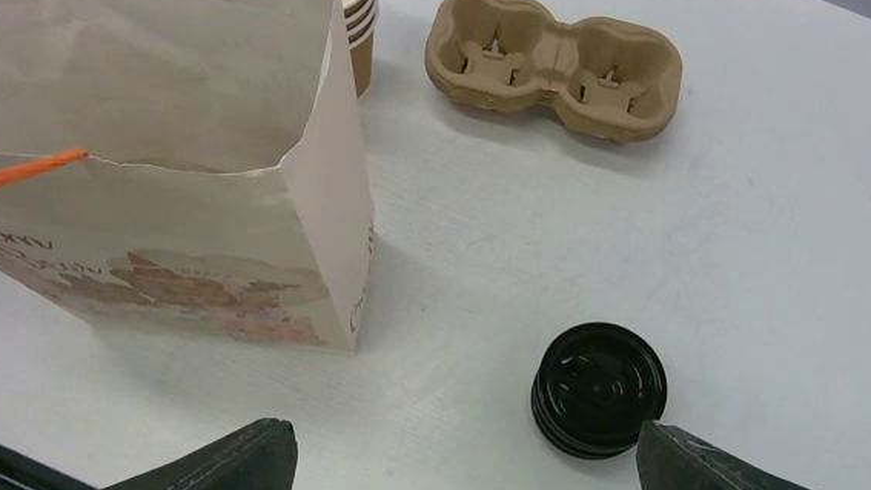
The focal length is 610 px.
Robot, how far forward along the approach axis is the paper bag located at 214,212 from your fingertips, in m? Approx. 0.11 metres.
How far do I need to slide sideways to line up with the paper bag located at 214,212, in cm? For the paper bag located at 214,212: 10 centimetres left.
